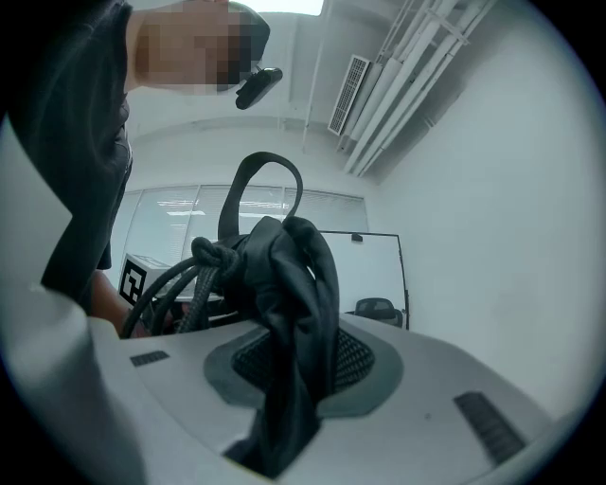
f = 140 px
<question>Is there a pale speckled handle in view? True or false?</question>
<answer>false</answer>
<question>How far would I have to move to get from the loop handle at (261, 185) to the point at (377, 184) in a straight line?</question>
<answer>A string stretched from the loop handle at (261, 185) to the point at (377, 184) would measure 1.73 m.</answer>
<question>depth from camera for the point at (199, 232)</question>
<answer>The point at (199, 232) appears at a camera distance of 1.43 m.</answer>
